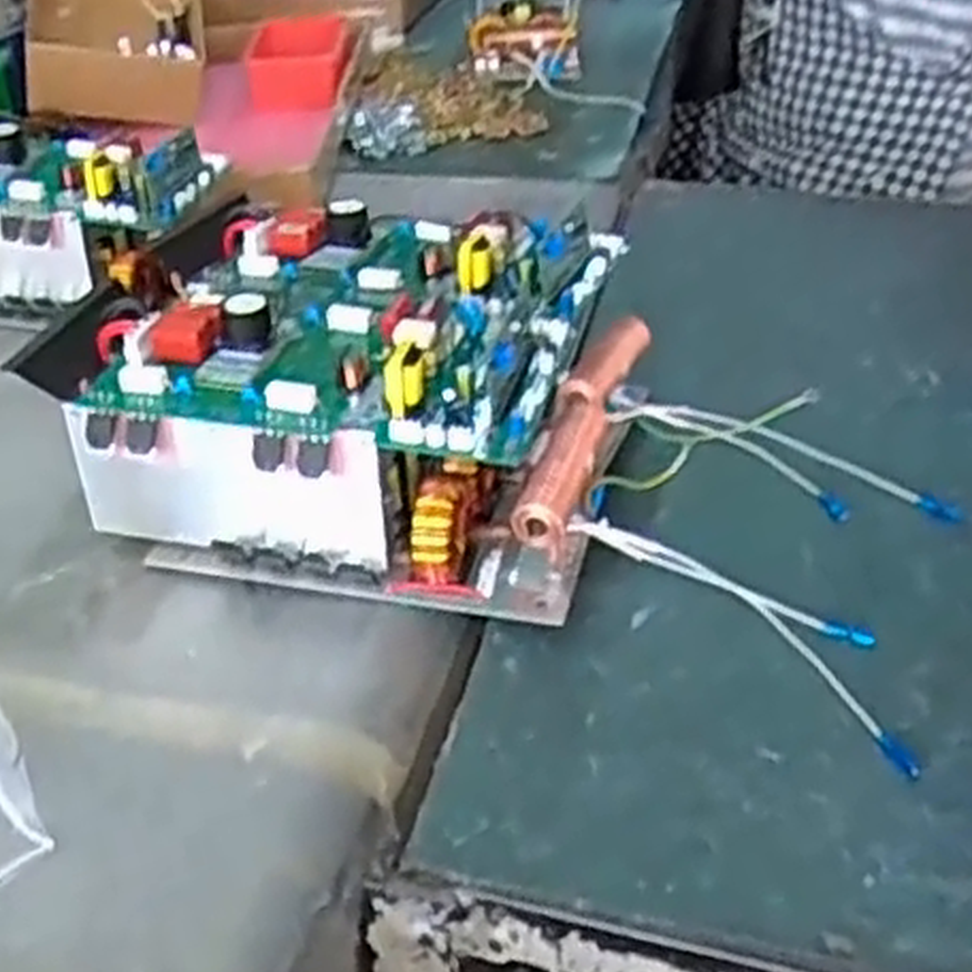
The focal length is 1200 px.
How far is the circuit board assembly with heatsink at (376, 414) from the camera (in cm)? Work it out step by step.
Edge pixels: (56, 329), (588, 329)
Real size ≈ 30.4 cm
Apparent size = 588 − 56 = 532 px
Depth = focal length × real size ÷ apparent size = 1200 × 30.4 ÷ 532 = 68.6 cm
